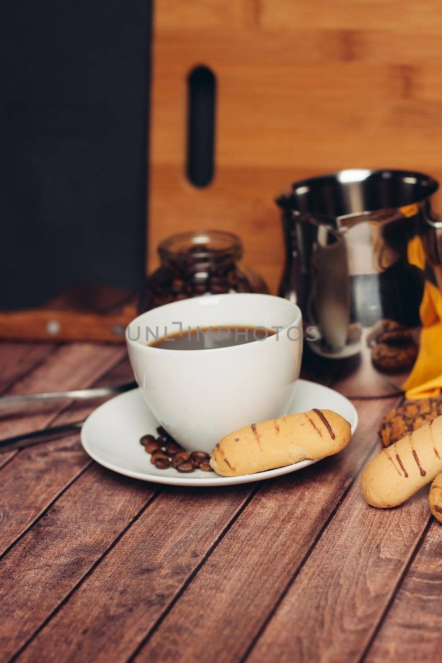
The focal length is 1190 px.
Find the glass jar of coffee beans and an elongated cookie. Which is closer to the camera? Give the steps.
Glass jar of coffee beans: pixel (199, 268), depth ≈ 75.9 cm
Elongated cookie: pixel (280, 442), depth ≈ 61.4 cm
Compare the depths: 61.4 < 75.9
Answer: elongated cookie
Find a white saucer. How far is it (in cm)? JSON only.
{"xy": [139, 419], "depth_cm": 69.2}
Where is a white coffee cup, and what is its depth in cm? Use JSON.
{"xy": [217, 372], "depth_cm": 61.9}
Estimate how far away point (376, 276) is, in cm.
70.9
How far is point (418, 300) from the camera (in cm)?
72.5
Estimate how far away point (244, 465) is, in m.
0.612
